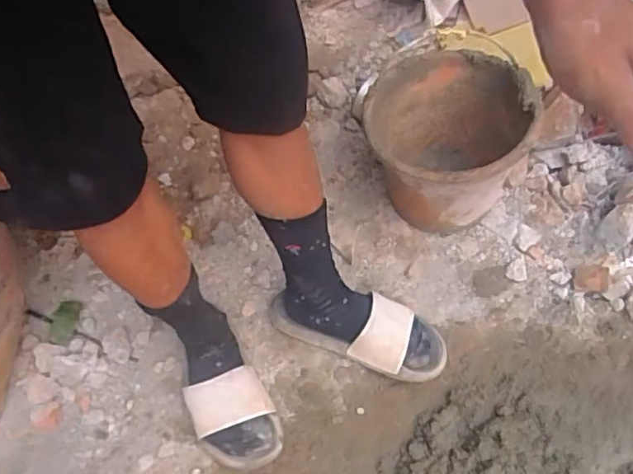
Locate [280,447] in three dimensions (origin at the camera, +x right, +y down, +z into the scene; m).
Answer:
(-0.049, 0.289, 0.774)

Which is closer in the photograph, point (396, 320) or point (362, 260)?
point (396, 320)

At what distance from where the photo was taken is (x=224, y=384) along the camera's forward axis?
77.5 centimetres

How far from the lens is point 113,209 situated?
0.548m

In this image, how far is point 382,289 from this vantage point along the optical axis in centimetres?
94.1

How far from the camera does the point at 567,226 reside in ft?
3.328

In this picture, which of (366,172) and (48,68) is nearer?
(48,68)

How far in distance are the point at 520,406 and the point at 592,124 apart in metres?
0.641

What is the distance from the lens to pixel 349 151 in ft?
3.759

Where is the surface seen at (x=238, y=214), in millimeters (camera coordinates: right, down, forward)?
(-137, -36, 1045)

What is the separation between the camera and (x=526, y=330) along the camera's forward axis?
2.909 feet

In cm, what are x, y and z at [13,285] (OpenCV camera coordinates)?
(-41.9, 7.0, 81.8)

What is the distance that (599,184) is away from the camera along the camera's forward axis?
3.398ft

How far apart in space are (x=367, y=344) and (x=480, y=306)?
0.217m

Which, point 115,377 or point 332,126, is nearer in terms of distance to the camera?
point 115,377

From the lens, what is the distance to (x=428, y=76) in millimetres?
1030

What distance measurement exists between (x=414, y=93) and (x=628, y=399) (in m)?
0.598

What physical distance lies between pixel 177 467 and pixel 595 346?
636 mm

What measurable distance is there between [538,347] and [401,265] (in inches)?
10.07

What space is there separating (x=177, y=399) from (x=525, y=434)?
1.643 ft

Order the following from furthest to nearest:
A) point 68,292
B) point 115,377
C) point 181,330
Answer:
point 68,292 → point 115,377 → point 181,330

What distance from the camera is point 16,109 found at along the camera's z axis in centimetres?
49.1

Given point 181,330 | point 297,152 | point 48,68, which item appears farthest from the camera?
point 181,330
